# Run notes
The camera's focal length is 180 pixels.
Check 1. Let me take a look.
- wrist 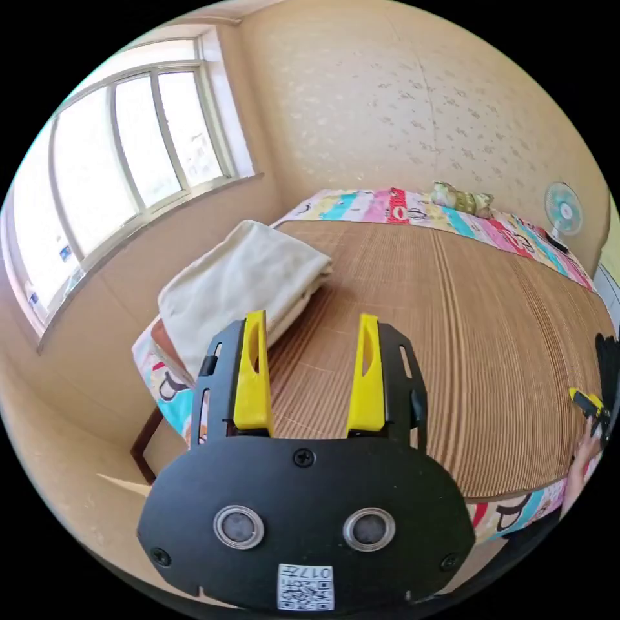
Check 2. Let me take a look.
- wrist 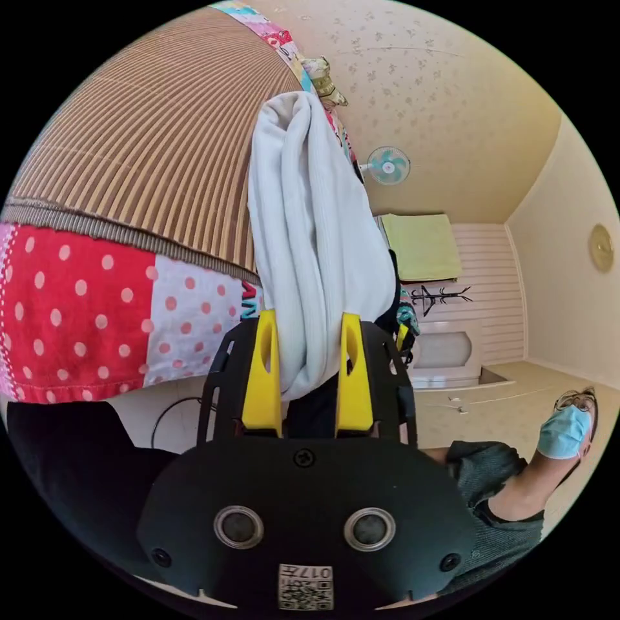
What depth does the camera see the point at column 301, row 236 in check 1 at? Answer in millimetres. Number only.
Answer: 747
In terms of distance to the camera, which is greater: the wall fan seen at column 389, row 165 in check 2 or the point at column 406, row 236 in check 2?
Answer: point at column 406, row 236 in check 2
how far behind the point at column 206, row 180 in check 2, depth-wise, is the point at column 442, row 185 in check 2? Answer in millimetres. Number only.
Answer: 1301
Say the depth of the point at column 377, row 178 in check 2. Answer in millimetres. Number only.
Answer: 1270
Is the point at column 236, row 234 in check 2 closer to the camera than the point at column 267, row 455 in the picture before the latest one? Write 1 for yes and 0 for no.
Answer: 0
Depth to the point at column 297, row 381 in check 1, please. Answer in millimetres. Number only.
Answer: 319
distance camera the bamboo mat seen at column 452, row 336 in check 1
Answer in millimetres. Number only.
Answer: 306
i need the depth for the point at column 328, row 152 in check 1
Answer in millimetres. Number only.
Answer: 1071
